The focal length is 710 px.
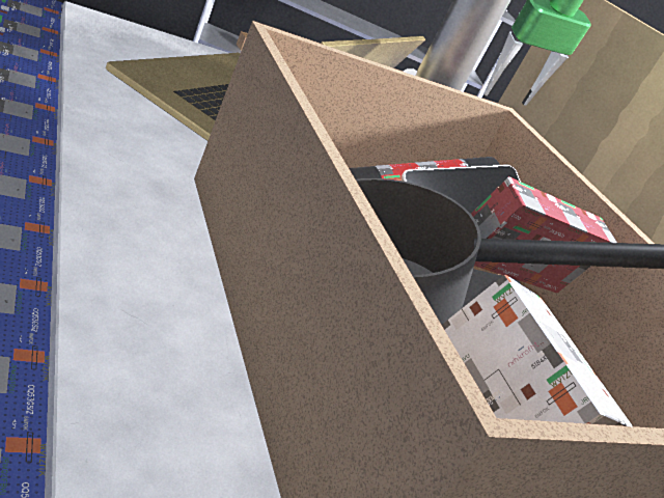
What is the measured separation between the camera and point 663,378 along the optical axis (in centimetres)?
71.4

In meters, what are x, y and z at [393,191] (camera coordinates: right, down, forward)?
(0.064, -0.060, 0.737)

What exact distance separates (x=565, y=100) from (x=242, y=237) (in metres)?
0.968

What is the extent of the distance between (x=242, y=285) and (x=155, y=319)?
0.092 meters

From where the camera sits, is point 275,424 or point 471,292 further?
point 471,292

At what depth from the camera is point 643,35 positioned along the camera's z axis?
4.282 feet

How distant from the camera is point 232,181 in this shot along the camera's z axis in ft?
2.576

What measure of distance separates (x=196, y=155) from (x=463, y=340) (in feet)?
1.784

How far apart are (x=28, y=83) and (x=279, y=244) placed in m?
2.094

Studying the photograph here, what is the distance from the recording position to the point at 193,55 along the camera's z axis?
1.287 metres

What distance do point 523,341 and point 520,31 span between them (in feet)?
2.654

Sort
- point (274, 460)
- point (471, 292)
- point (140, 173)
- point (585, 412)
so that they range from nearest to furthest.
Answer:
point (585, 412) < point (274, 460) < point (471, 292) < point (140, 173)

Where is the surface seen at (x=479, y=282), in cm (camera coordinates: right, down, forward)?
(17.1, 3.9, 81.6)

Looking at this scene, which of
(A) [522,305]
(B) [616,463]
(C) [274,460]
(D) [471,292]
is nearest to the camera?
(B) [616,463]

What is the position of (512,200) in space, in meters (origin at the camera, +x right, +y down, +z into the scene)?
(0.173, -0.046, 0.677)

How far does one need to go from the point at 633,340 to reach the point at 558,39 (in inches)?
25.20

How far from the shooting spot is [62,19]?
1.200m

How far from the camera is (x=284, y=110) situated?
0.686 meters

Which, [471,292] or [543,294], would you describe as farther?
[543,294]

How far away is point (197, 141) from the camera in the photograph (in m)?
1.012

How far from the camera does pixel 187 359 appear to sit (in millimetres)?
645

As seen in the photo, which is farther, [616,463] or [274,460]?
[274,460]

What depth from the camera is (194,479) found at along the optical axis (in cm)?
54.2
